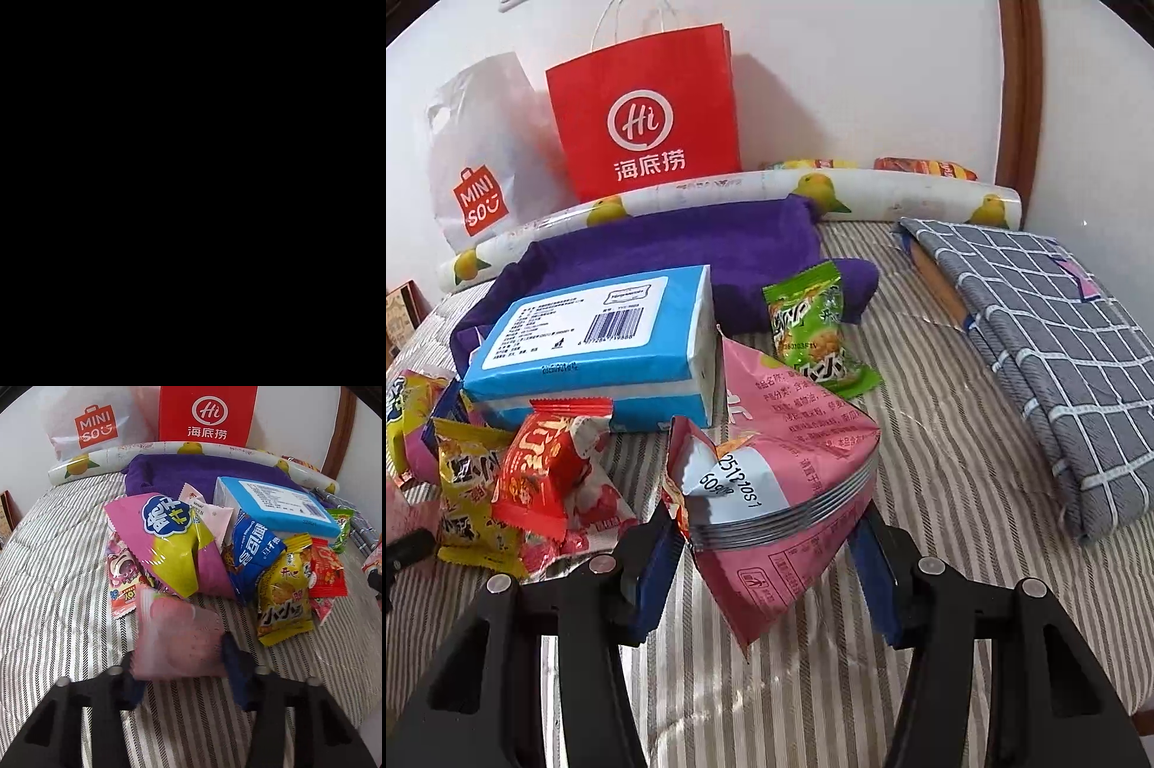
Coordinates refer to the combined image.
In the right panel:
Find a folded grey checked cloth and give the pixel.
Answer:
(1073, 355)

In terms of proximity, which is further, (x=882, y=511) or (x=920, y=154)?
(x=920, y=154)

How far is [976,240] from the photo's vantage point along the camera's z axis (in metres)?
0.31

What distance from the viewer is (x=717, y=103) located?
0.33m

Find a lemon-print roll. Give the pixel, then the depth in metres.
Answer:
[737,189], 0.370 metres

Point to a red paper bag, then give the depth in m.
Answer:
[642, 118], 0.334 m

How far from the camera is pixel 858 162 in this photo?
49.6cm

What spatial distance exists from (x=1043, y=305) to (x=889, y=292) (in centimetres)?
13.8

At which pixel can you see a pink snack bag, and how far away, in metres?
[790,472], 0.085 metres

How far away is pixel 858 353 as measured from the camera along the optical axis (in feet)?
0.78

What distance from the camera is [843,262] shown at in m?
0.24

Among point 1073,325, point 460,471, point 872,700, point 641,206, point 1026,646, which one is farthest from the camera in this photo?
point 641,206

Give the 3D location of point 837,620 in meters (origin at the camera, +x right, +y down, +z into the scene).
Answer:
(0.028, 0.097, 0.124)

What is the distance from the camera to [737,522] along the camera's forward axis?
8.3 centimetres

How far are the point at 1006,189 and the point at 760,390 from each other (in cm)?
51.3

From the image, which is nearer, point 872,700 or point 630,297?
point 872,700

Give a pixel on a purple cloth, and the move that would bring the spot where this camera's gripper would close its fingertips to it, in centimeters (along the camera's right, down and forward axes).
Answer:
[672,248], offset (-10.6, -19.1, 24.0)

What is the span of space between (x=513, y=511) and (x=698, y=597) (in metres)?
0.09

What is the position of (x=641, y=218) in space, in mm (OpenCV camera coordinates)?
(-149, -195, 377)

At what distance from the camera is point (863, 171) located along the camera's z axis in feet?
1.23

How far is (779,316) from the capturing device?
0.21 meters

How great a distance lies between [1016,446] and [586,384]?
0.786ft

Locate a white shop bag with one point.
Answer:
(477, 171)
